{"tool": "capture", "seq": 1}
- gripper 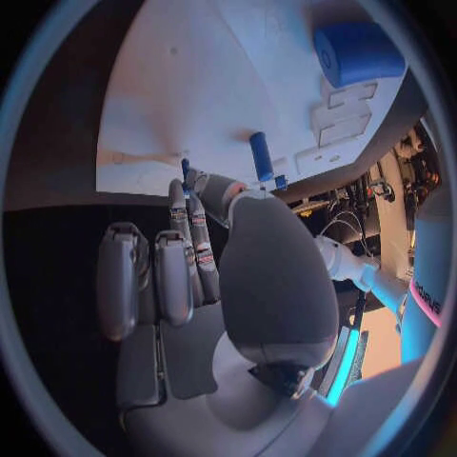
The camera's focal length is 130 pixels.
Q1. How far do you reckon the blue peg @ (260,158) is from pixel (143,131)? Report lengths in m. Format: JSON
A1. {"value_m": 0.110}

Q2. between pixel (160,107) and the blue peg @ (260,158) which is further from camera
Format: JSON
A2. {"value": "blue peg @ (260,158)"}

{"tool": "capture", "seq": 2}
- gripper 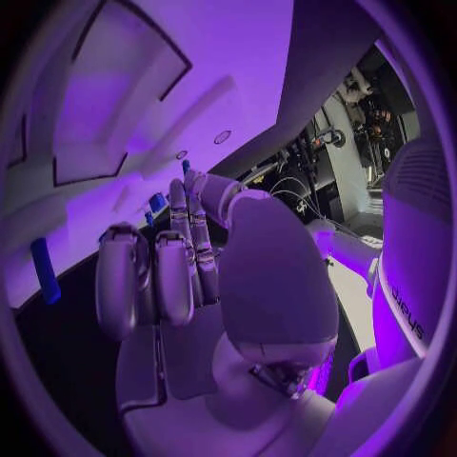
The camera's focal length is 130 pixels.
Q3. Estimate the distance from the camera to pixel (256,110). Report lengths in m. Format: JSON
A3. {"value_m": 0.125}

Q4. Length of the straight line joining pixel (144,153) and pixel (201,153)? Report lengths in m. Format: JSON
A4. {"value_m": 0.081}

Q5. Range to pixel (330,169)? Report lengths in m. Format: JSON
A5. {"value_m": 1.102}

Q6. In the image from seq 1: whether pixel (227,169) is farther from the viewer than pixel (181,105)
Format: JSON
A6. {"value": true}

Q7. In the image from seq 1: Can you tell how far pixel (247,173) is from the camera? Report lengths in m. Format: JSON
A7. {"value_m": 0.224}

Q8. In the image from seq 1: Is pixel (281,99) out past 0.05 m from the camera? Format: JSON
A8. {"value": true}

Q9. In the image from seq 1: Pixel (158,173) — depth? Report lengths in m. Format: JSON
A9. {"value_m": 0.157}

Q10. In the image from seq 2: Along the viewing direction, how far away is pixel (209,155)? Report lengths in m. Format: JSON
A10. {"value_m": 0.177}

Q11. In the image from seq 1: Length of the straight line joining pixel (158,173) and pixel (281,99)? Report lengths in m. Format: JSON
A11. {"value_m": 0.161}

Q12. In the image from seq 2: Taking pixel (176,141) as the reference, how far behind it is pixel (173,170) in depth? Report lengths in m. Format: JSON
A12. {"value_m": 0.047}

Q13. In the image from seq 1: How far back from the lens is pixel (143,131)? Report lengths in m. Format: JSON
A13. {"value_m": 0.089}

